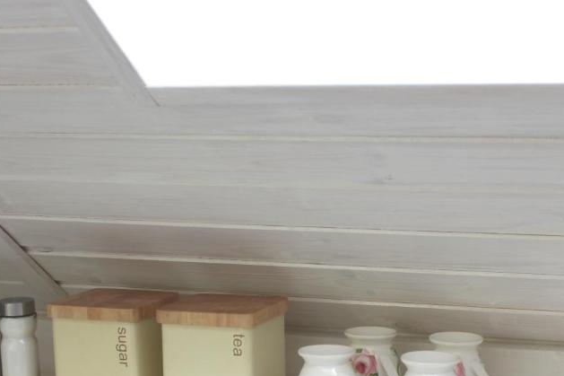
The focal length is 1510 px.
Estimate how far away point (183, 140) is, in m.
1.310
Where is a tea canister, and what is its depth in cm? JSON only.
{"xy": [223, 366], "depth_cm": 142.4}
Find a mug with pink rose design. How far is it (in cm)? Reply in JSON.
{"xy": [376, 371], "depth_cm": 145.4}
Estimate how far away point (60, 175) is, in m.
1.396
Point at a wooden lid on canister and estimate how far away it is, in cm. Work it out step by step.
Position in the image: (110, 304)
Edge pixels: (47, 309), (178, 296)
Size in pixels = √((178 - 47)² + (309 - 296)²) = 132 px
Actual size ≈ 12.8 cm
Distance from the camera = focal length · actual size / size in pixels = 1510 · 12.8 / 132 = 146.4 cm
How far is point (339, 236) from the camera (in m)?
1.397
